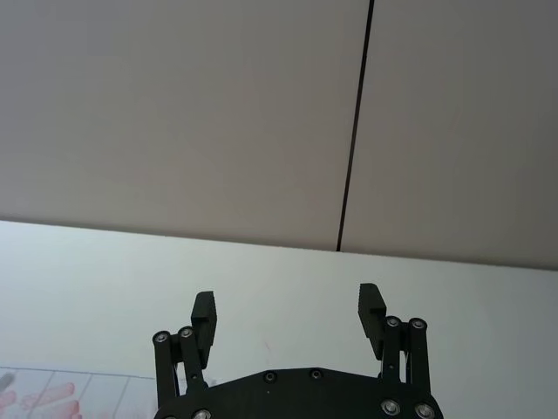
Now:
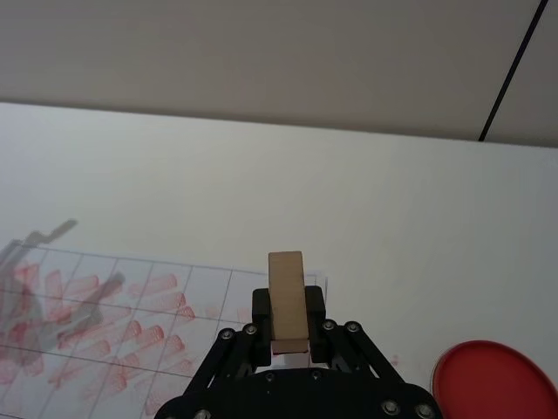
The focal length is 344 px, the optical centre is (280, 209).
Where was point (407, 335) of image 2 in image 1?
hidden
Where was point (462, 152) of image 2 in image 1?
[324, 260]
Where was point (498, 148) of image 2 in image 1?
[349, 256]
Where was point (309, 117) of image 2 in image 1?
[208, 237]
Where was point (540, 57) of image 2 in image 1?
[360, 194]
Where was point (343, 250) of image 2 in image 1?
[226, 345]
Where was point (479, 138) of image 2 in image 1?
[336, 249]
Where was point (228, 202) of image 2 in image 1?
[131, 311]
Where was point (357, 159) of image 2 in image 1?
[243, 270]
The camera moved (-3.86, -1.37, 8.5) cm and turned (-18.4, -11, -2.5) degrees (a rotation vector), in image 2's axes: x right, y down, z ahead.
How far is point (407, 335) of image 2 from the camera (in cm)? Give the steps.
Match in image 1: hidden, so can't triangulate
Depth ≈ 23.4 cm
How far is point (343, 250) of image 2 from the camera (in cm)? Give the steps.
Match in image 1: (226, 345)
Lens distortion: small
Without the rotation = (226, 345) rotated by (18.4, 11, 2.5) degrees = (291, 226)
Parallax in x = 291 - 343 = -52 px
Pixels from centre = 291 - 280 = 11 px
Depth = (focal length * move right - pixels from centre * move ahead) / parallax = (344 * (-3.86) - 11 * 8.5) / (-52) = (-1327.84 - 93.5) / (-52) = -1421.34 / (-52) = 27.3 cm
